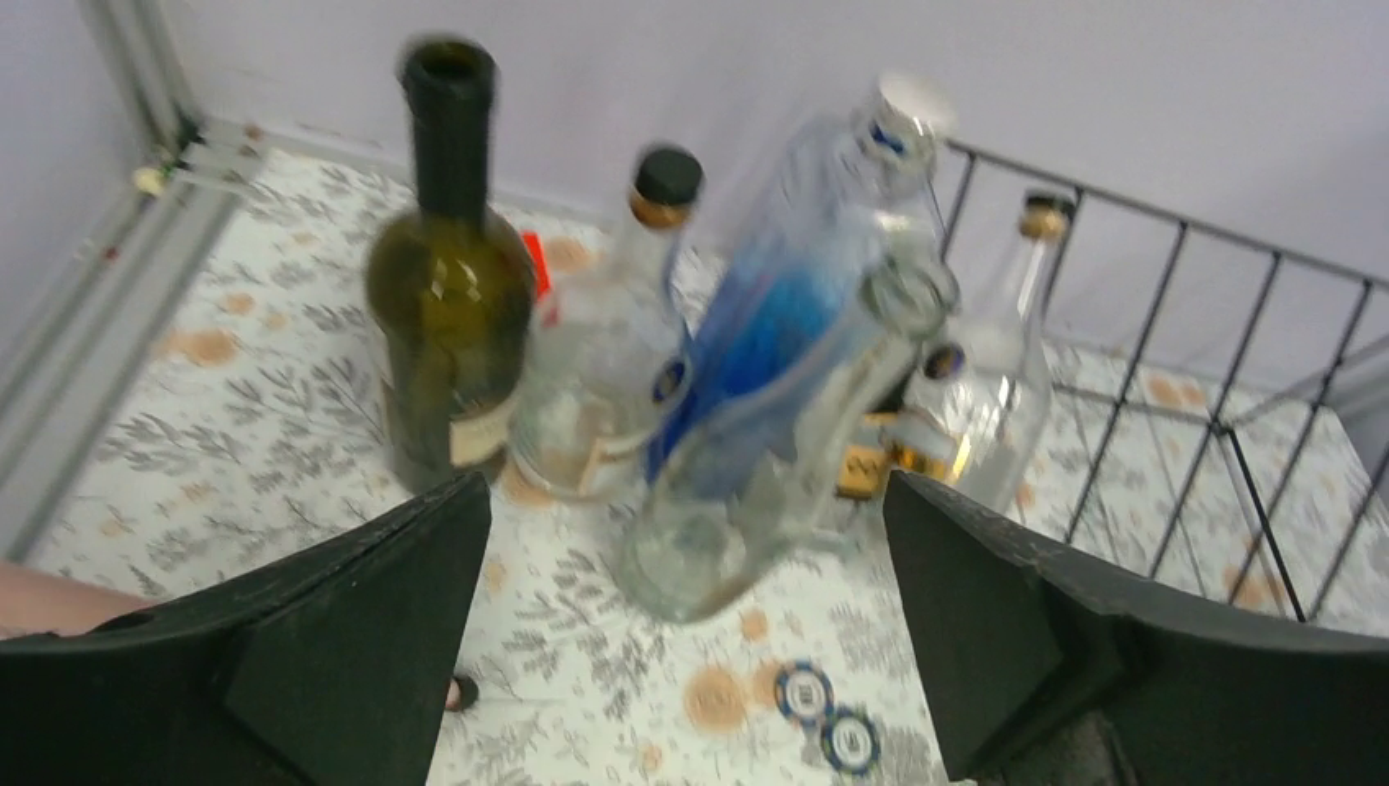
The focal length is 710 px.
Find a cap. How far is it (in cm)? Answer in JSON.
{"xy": [667, 180], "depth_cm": 28.2}
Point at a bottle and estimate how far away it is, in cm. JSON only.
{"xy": [451, 277], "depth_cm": 28.8}
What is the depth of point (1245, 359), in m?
0.75
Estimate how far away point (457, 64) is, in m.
0.23
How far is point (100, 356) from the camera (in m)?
0.44
